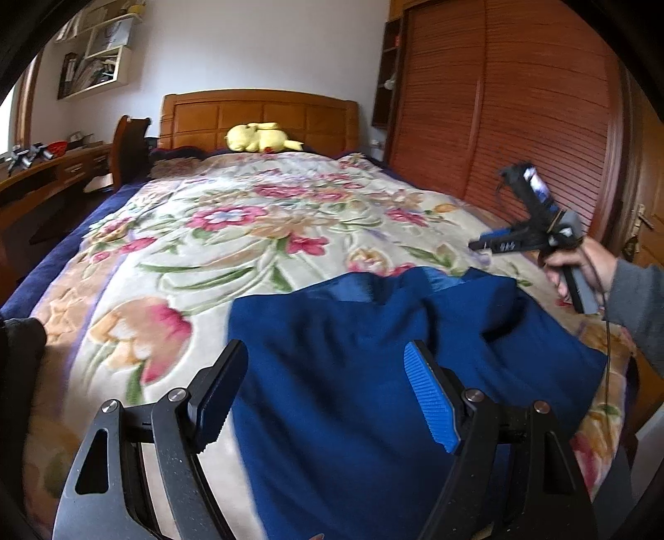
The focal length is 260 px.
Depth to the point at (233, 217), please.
approx. 57.2cm
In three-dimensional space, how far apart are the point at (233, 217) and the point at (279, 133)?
approx. 106.7cm
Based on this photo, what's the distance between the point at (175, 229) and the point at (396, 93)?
approx. 155.1cm
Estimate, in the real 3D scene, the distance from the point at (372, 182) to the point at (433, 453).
approx. 108.8cm
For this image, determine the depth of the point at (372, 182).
approx. 106.8cm
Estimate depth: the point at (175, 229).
approx. 49.3cm
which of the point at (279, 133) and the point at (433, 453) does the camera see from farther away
the point at (279, 133)
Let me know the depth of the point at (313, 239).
approx. 51.2cm
